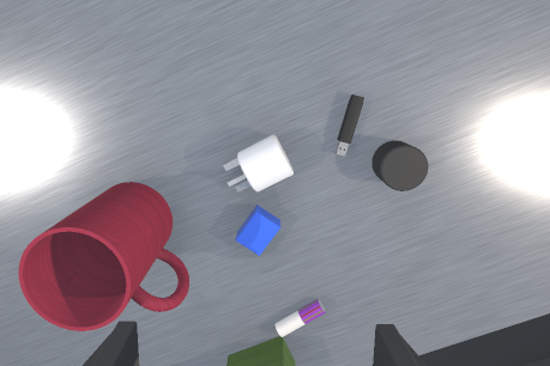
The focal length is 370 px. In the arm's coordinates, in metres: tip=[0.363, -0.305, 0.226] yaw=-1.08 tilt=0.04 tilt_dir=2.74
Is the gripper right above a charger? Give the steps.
Charger: pixel (260, 165)
Spot straight below the gripper: (264, 180)
Error right in the picture ≈ -0.003 m
Error up in the picture ≈ 0.013 m
Picture right, in the arm's axes = (cos(yaw), sin(yaw)) = (cos(-1.08), sin(-1.08)) = (0.471, -0.882)
Picture up, in the arm's axes = (-sin(yaw), cos(yaw)) = (0.882, 0.471)
Move = error right × picture right + error up × picture up = -0.003 × (0.471, -0.882) + 0.013 × (0.882, 0.471) = (0.010, 0.009) m
Goal = tip + move = (0.363, -0.305) + (0.010, 0.009) = (0.373, -0.296) m
Length of the move = √(0.010² + 0.009²) = 0.013 m
Lined up (within 0.02 m)? 0.013 < 0.02, so yes
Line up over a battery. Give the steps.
Battery: pixel (300, 317)
Spot straight below the gripper: (264, 180)
Error right in the picture ≈ 0.036 m
Error up in the picture ≈ -0.142 m
Picture right, in the arm's axes = (cos(yaw), sin(yaw)) = (cos(-1.08), sin(-1.08)) = (0.471, -0.882)
Picture up, in the arm's axes = (-sin(yaw), cos(yaw)) = (0.882, 0.471)
Move = error right × picture right + error up × picture up = 0.036 × (0.471, -0.882) + (-0.142) × (0.882, 0.471) = (-0.108, -0.099) m
Goal = tip + move = (0.363, -0.305) + (-0.108, -0.099) = (0.255, -0.404) m
Length of the move = √((-0.108)² + (-0.099)²) = 0.147 m
Already lined up (within 0.02 m)? 0.147 ≥ 0.02, so no
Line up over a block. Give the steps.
Block: pixel (258, 230)
Spot straight below the gripper: (264, 180)
Error right in the picture ≈ -0.005 m
Error up in the picture ≈ -0.051 m
Picture right, in the arm's axes = (cos(yaw), sin(yaw)) = (cos(-1.08), sin(-1.08)) = (0.471, -0.882)
Picture up, in the arm's axes = (-sin(yaw), cos(yaw)) = (0.882, 0.471)
Move = error right × picture right + error up × picture up = -0.005 × (0.471, -0.882) + (-0.051) × (0.882, 0.471) = (-0.047, -0.020) m
Goal = tip + move = (0.363, -0.305) + (-0.047, -0.020) = (0.316, -0.325) m
Length of the move = √((-0.047)² + (-0.020)²) = 0.051 m
Already lined up (within 0.02 m)? 0.051 ≥ 0.02, so no
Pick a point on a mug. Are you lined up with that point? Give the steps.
Mug: pixel (90, 270)
Spot straight below the gripper: (264, 180)
Error right in the picture ≈ -0.147 m
Error up in the picture ≈ -0.080 m
Picture right, in the arm's axes = (cos(yaw), sin(yaw)) = (cos(-1.08), sin(-1.08)) = (0.471, -0.882)
Picture up, in the arm's axes = (-sin(yaw), cos(yaw)) = (0.882, 0.471)
Move = error right × picture right + error up × picture up = -0.147 × (0.471, -0.882) + (-0.080) × (0.882, 0.471) = (-0.140, 0.092) m
Goal = tip + move = (0.363, -0.305) + (-0.140, 0.092) = (0.223, -0.213) m
Length of the move = √((-0.140)² + 0.092²) = 0.168 m
Lined up (within 0.02 m)? 0.168 ≥ 0.02, so no
